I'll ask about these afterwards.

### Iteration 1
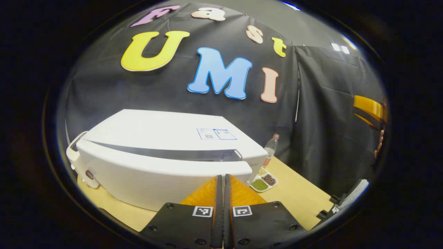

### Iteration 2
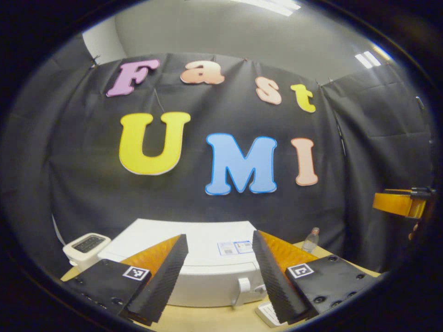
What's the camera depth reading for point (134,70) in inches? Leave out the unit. 23.8
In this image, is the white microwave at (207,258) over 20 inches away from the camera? no
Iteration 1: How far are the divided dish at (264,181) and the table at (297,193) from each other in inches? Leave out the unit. 8.7
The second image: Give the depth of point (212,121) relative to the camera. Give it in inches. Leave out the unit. 27.1
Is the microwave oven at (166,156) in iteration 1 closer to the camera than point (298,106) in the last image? yes
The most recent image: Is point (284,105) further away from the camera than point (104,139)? yes
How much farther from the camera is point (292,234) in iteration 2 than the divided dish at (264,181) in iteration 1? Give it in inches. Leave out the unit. 10.1
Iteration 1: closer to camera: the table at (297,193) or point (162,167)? point (162,167)
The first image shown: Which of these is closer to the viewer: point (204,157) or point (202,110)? point (204,157)
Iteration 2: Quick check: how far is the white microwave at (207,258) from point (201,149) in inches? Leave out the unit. 19.9
